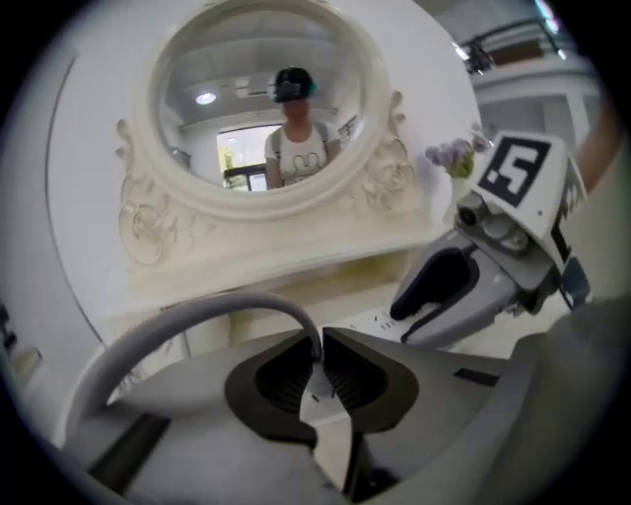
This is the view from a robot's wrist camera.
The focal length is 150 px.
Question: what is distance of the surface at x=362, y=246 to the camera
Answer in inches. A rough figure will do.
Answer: 8 inches

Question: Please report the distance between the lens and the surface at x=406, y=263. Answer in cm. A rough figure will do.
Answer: 24 centimeters

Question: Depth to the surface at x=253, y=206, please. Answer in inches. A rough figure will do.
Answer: 9 inches

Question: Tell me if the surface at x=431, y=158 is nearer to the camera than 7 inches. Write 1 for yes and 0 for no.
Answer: 0

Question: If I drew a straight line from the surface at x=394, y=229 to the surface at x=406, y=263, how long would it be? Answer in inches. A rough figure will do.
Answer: 5 inches

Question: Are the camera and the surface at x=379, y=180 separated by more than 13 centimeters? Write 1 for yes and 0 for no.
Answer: 1

